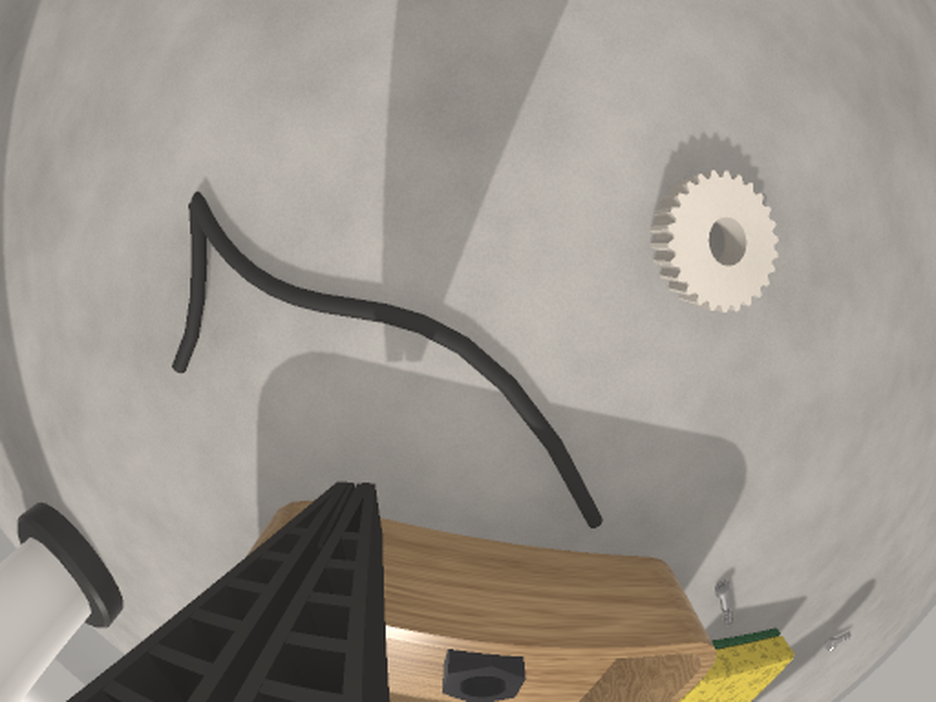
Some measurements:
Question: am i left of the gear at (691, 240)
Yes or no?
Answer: yes

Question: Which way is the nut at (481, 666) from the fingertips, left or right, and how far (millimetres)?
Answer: right 32 mm

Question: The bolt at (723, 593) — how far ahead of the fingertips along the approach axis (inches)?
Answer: 1.1 in

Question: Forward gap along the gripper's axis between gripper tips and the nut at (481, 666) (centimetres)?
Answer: 1.5 cm

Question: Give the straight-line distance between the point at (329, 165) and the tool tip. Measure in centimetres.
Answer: 9.3 cm

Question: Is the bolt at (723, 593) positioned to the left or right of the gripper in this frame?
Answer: right

